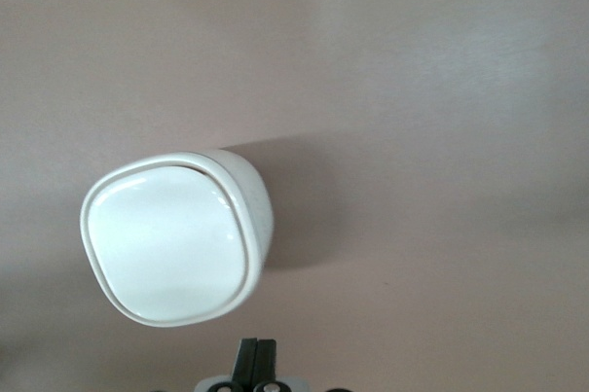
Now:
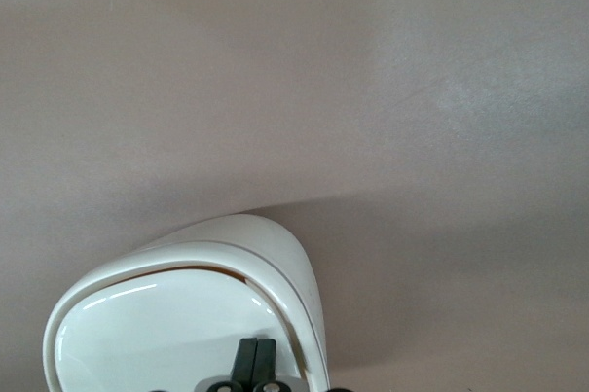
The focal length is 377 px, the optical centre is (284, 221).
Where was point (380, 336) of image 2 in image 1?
[319, 243]
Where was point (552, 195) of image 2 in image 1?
[441, 135]
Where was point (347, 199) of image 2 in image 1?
[292, 139]
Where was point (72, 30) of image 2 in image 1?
[86, 11]
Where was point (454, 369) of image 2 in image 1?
[374, 268]
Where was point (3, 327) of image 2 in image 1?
[39, 241]
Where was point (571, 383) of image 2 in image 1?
[458, 277]
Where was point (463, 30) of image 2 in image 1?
[374, 11]
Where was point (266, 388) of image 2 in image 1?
on the gripper
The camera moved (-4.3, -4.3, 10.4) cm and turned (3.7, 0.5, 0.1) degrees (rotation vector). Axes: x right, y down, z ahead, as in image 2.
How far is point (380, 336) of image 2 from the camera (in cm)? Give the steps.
Same point in image 1: (319, 243)
Lens distortion: small
Corrected for the turn = (319, 243) rotated by (-3.7, -0.5, -0.1) degrees = (316, 267)
Shift in y = 267 - 336 = -69 px
Pixels from centre = 267 - 221 = 46 px
Depth = (focal length * move down - pixels from centre * move ahead) / shift = (377 * (-4.3) - 46 * 10.4) / (-69) = (-1621.1 - 478.4) / (-69) = -2099.5 / (-69) = 30.4 cm
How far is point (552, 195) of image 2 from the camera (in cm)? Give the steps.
Same point in image 1: (441, 135)
Lens distortion: small
Corrected for the turn = (441, 135) rotated by (-3.7, -0.5, -0.1) degrees = (435, 160)
Shift in x = 435 - 552 = -117 px
Pixels from centre = 435 - 284 = 151 px
Depth = (focal length * move right - pixels from centre * move ahead) / shift = (377 * (-4.3) - 151 * 10.4) / (-117) = (-1621.1 - 1570.4) / (-117) = -3191.5 / (-117) = 27.3 cm
